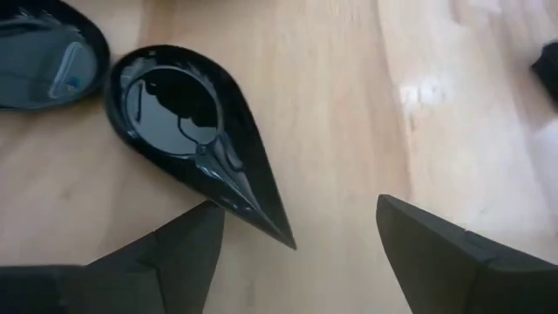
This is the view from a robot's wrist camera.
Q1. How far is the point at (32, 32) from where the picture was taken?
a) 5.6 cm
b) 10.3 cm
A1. b)

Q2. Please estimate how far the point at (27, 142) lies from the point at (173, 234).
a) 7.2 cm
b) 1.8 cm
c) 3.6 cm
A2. a)

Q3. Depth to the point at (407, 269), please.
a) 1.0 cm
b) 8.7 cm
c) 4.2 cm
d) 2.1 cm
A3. b)

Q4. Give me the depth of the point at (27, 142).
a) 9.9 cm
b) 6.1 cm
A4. a)

